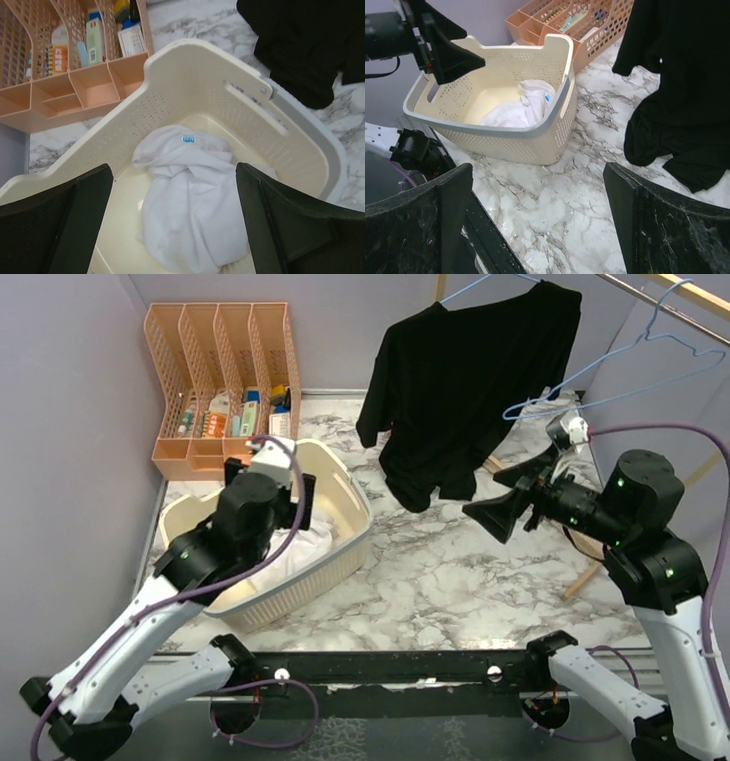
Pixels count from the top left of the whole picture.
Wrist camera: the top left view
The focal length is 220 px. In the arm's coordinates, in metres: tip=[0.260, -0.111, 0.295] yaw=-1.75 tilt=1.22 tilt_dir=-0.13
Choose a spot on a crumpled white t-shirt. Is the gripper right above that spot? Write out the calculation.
Crumpled white t-shirt: pixel (188, 211)
Spot straight below the gripper: (198, 198)
Offset right in the picture ≈ -0.017 m
Offset up in the picture ≈ -0.020 m
Picture right, in the arm's axes = (cos(yaw), sin(yaw)) = (cos(-1.75), sin(-1.75)) = (-0.178, -0.984)
Picture up, in the arm's axes = (-sin(yaw), cos(yaw)) = (0.984, -0.178)
Move = offset right × picture right + offset up × picture up = -0.017 × (-0.178, -0.984) + (-0.020) × (0.984, -0.178) = (-0.017, 0.020) m
Target = tip + move = (0.260, -0.111) + (-0.017, 0.020) = (0.243, -0.091) m
Distance to move = √((-0.017)² + 0.020²) = 0.026 m
Lined up (within 0.02 m)? 0.026 ≥ 0.02, so no
